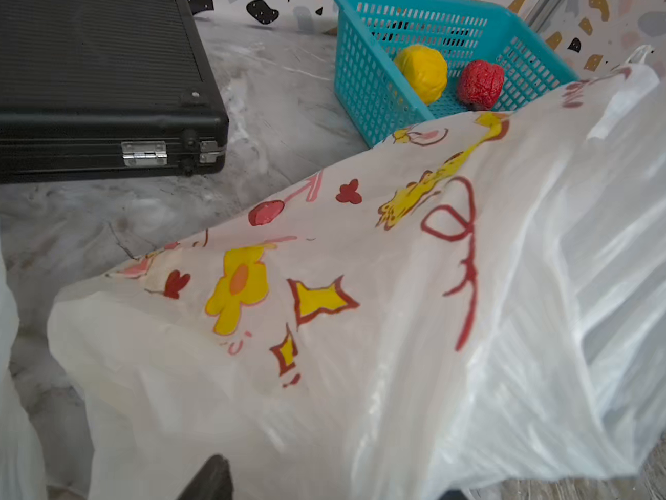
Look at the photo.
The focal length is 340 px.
Tell me the distance from the viewpoint to the spot at x=374, y=137.
Answer: approx. 0.410 meters
Compute the depth difference, the spot at x=266, y=67 minus the spot at x=143, y=234.
Answer: approx. 0.175 meters
How far do you reckon the spot at x=416, y=441 is from the spot at x=143, y=234?
Answer: approx. 0.272 meters
Give me the range from the camera to the spot at x=472, y=17.
Answer: approx. 0.525 meters
From where the camera stands, is the spot at x=589, y=11 or the spot at x=416, y=441 closer?
Answer: the spot at x=416, y=441
What's the distance to the spot at x=147, y=59 from the camera position?
Answer: approx. 0.292 meters
Can you measure the spot at x=147, y=59 to the spot at x=589, y=11?
Answer: approx. 0.771 meters
How much is the distance from the spot at x=472, y=17 to the spot at x=266, y=67?
Answer: approx. 0.311 meters
